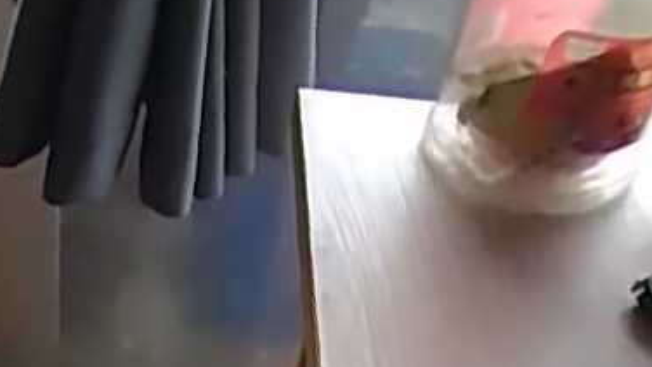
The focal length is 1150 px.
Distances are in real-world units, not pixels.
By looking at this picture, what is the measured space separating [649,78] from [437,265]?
0.13m

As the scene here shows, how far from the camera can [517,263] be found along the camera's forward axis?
1.881 ft

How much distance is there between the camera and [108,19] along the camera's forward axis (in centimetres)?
73.5

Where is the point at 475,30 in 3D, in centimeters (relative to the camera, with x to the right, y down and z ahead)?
(7.7, -8.1, 61.6)

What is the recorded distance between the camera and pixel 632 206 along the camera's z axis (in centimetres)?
61.9

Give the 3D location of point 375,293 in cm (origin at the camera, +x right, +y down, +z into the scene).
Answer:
(2.2, 5.1, 54.5)

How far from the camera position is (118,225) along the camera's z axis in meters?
1.24

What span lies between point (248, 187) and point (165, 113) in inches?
15.58

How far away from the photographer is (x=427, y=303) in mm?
546

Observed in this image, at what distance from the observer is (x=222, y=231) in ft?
3.97

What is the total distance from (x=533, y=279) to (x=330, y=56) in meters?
0.83

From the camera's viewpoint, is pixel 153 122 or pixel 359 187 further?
pixel 153 122

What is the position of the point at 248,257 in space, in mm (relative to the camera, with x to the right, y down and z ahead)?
(-82, 78, 1218)

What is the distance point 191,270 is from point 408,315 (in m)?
0.73

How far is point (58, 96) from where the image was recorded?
80.9cm

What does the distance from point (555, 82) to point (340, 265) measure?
0.13 meters

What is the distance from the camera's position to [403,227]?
577 millimetres

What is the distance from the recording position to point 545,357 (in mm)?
526

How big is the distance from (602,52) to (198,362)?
824 mm
